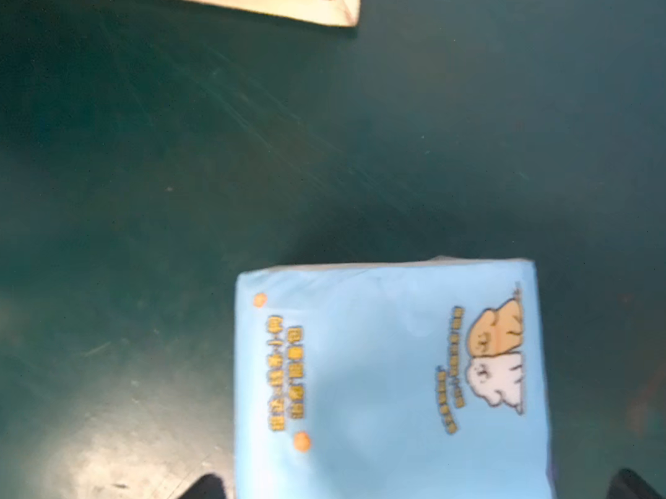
Question: Estimate the true distance between the point at (148, 17) and the soft pale-blue pack at pixel (392, 428).
Answer: 0.194 meters

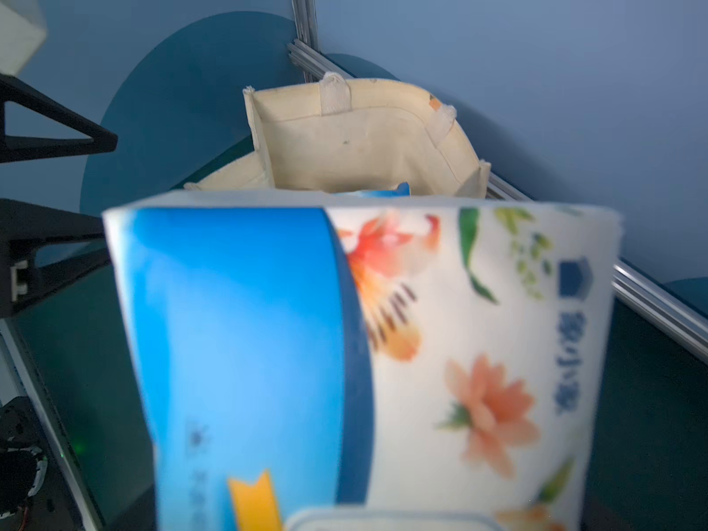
Question: Estimate the true distance between the point at (675, 86) and the point at (648, 230).
Answer: 0.178 meters

